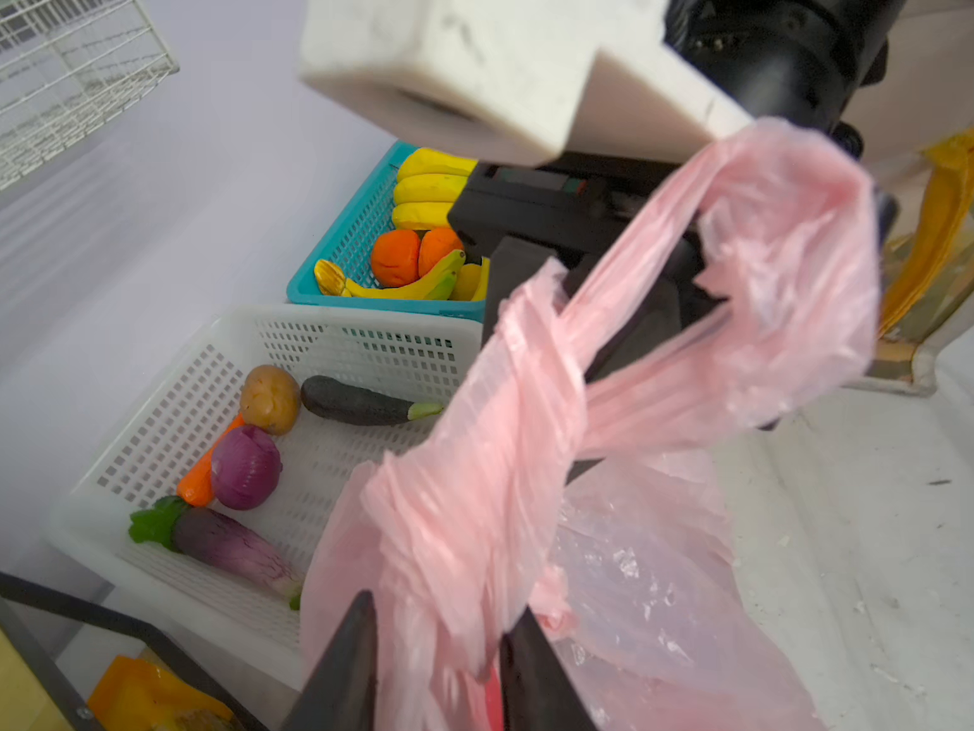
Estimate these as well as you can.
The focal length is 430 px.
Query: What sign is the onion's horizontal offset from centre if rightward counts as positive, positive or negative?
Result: negative
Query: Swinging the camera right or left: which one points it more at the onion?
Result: left
